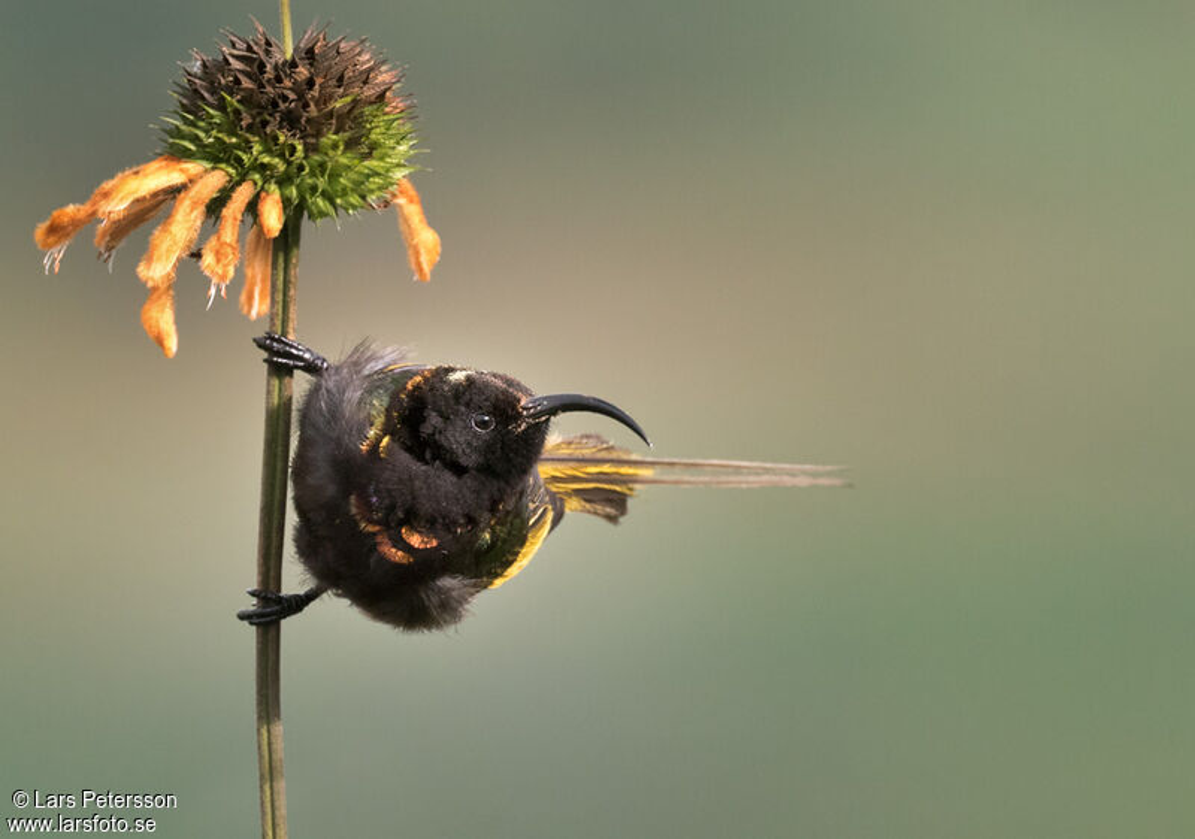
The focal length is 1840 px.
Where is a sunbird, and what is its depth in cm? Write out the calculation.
Location: (448, 481)
Edge pixels: (296, 490), (834, 468)
Apparent size = sqrt((834 - 296)**2 + (490 - 468)**2) = 538 px
True size ~ 11.5 cm
Depth = focal length * true size / apparent size = 1840 * 11.5 / 538 = 39.3 cm
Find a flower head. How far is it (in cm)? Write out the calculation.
Location: (259, 166)
Edge pixels: (47, 267), (405, 97)
Apparent size = sqrt((405 - 47)**2 + (267 - 97)**2) = 396 px
True size ~ 7.9 cm
Depth = focal length * true size / apparent size = 1840 * 7.9 / 396 = 36.7 cm
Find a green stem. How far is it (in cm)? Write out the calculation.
Location: (275, 536)
Edge pixels: (266, 836), (289, 218)
Apparent size = sqrt((289 - 266)**2 + (836 - 218)**2) = 618 px
True size ~ 11.8 cm
Depth = focal length * true size / apparent size = 1840 * 11.8 / 618 = 35.1 cm
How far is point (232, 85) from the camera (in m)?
0.362
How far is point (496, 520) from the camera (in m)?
0.401
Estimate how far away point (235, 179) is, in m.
0.365
